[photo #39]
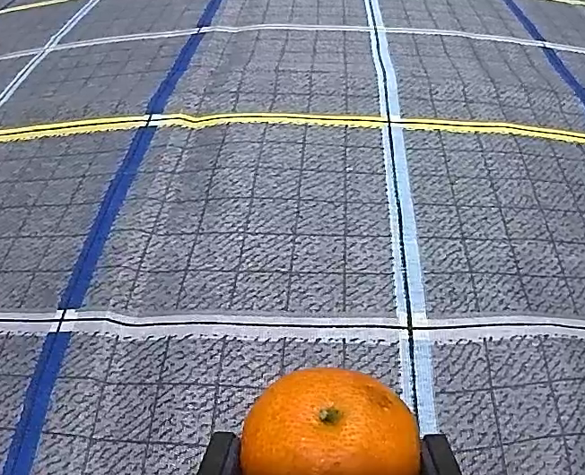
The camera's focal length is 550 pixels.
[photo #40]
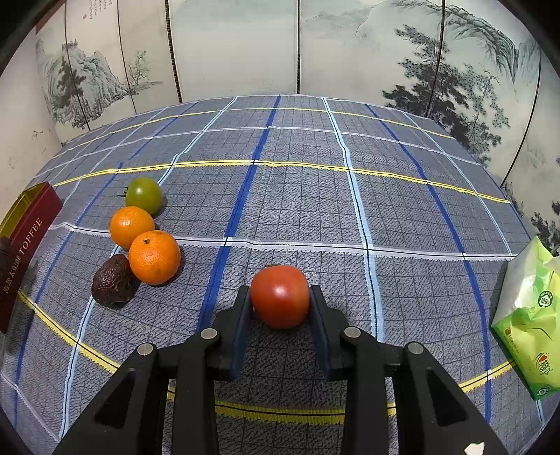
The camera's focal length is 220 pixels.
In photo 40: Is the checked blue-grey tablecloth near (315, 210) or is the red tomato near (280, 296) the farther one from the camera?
It would be the checked blue-grey tablecloth.
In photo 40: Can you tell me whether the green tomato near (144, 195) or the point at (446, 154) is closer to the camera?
That's the green tomato near (144, 195).
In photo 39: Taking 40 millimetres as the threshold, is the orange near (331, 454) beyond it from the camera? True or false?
True
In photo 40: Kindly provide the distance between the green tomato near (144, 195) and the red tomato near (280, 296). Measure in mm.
It's about 144 millimetres.
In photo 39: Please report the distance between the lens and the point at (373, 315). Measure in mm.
Estimated at 154 millimetres.
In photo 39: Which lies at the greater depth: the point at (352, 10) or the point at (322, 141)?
Looks like the point at (352, 10).
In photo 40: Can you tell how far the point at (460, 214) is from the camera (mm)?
I'd say 176 millimetres.
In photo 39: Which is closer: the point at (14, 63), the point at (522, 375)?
Closer: the point at (522, 375)
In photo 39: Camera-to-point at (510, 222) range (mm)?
181 millimetres.
